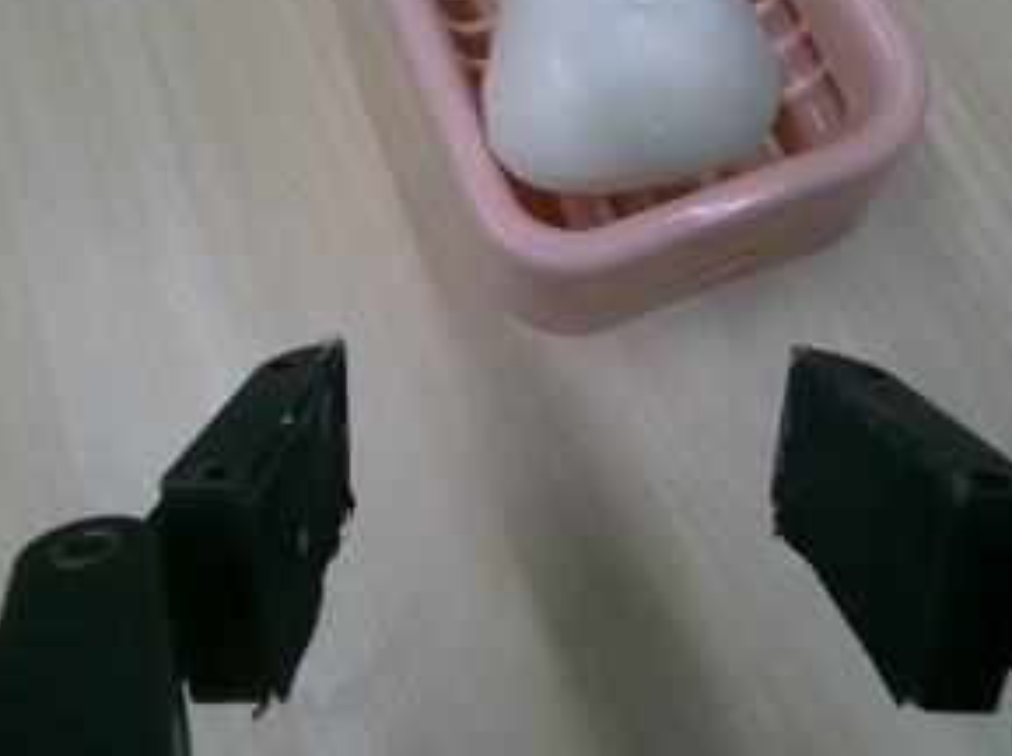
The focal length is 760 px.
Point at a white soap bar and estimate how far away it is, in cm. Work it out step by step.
Location: (632, 75)
Opposite edges: (491, 56), (772, 56)
Span in pixels = 772 - 491 = 281 px
Actual span ≈ 4.7 cm
Depth = focal length × actual span / span in pixels = 760 × 4.7 / 281 = 12.7 cm
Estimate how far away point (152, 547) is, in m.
0.066
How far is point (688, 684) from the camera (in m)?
0.140
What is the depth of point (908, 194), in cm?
16.2
